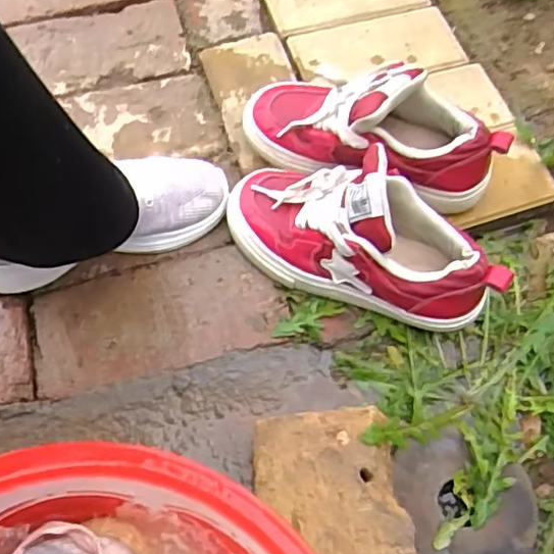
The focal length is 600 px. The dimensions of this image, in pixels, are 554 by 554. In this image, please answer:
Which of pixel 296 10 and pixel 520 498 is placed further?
pixel 296 10

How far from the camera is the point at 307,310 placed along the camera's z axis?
1.827 ft

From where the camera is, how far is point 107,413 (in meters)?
0.515

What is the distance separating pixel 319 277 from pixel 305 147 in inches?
5.21

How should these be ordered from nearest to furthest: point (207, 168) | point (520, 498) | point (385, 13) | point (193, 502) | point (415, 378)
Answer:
point (193, 502) < point (520, 498) < point (415, 378) < point (207, 168) < point (385, 13)

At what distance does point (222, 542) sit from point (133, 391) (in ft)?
0.540

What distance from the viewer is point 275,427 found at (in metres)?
0.468

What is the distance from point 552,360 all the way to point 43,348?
1.500ft

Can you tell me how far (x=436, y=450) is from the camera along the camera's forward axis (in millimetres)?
496

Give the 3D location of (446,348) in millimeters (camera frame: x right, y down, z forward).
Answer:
(155, 66, 554)

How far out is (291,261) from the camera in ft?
1.781

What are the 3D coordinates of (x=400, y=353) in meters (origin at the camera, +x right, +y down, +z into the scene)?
(0.112, 0.070, 0.550)

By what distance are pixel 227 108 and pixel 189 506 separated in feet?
1.399

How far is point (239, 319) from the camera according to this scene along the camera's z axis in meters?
0.551

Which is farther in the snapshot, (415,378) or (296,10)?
(296,10)

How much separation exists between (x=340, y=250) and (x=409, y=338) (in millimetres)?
119

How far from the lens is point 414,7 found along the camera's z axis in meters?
0.721

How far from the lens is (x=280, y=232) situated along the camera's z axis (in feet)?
1.774

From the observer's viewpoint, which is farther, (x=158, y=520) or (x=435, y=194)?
(x=435, y=194)

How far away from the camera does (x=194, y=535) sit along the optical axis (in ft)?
1.402

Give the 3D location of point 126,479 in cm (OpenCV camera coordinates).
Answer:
(-10.0, 13.3, 39.7)

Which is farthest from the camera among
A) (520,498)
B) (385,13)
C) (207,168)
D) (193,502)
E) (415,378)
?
(385,13)

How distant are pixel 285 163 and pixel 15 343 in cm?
30.3
